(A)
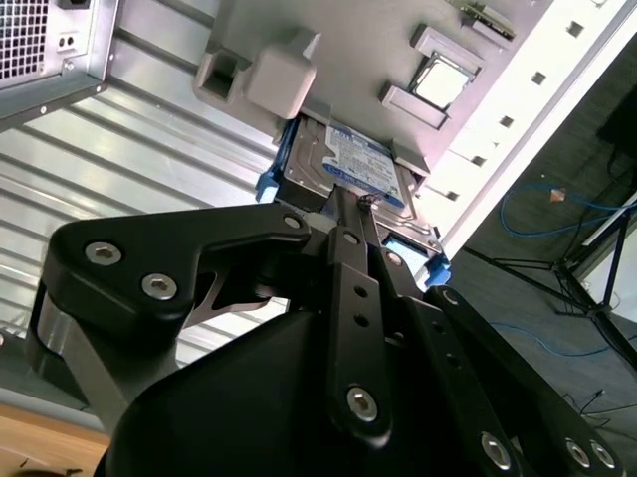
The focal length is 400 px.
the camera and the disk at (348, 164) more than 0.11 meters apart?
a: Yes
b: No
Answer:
a
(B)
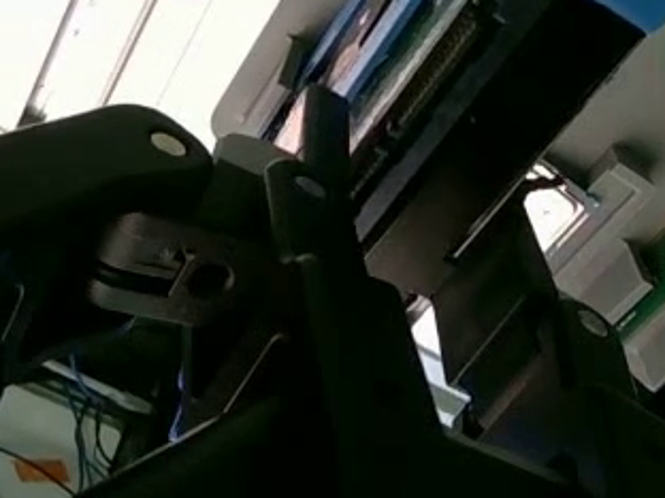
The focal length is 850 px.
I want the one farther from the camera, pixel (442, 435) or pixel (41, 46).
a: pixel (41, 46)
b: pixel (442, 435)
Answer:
a
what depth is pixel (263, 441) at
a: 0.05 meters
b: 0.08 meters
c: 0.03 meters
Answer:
b
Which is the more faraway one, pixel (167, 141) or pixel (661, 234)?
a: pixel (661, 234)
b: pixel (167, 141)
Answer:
a
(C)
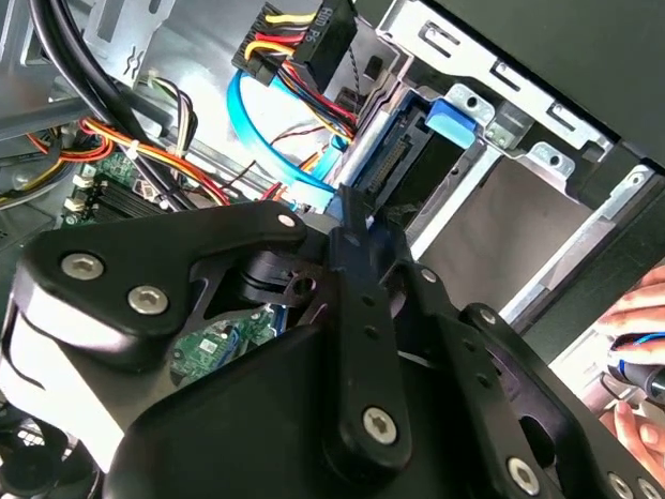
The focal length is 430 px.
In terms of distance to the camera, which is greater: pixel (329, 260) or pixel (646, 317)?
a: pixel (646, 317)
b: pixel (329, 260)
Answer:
a
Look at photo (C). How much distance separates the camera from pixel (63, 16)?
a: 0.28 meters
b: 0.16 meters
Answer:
b
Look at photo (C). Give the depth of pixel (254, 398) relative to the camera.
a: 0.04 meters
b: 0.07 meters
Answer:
b
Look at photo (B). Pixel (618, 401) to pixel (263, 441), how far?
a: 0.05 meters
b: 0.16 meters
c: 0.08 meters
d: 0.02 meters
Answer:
a
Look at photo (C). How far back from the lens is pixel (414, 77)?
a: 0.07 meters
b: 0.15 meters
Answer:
b
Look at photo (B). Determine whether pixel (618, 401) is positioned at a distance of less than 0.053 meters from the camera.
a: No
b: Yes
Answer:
a
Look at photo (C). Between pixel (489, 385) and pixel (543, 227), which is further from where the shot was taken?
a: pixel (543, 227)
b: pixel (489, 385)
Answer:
a
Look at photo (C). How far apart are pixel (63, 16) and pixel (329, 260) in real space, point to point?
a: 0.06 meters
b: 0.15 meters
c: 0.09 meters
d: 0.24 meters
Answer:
b
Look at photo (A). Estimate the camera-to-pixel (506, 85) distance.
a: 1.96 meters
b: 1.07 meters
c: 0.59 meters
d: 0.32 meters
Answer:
d
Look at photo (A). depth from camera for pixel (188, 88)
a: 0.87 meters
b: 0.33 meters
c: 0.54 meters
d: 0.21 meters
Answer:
b
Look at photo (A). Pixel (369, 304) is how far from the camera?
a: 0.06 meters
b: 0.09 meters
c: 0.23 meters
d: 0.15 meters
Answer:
b
